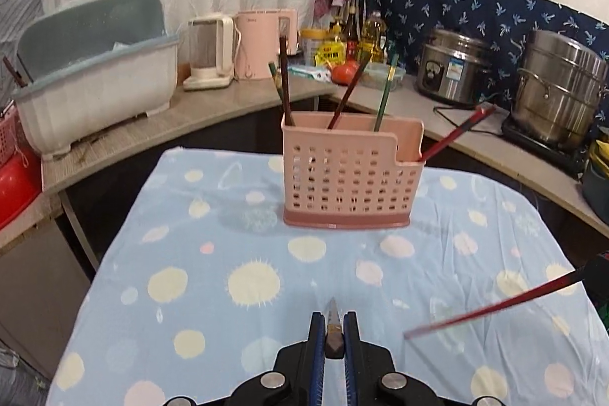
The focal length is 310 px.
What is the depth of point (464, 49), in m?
0.794
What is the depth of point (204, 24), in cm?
64.8
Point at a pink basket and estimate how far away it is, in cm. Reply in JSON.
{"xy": [351, 176], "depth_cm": 38.2}
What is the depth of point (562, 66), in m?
0.540
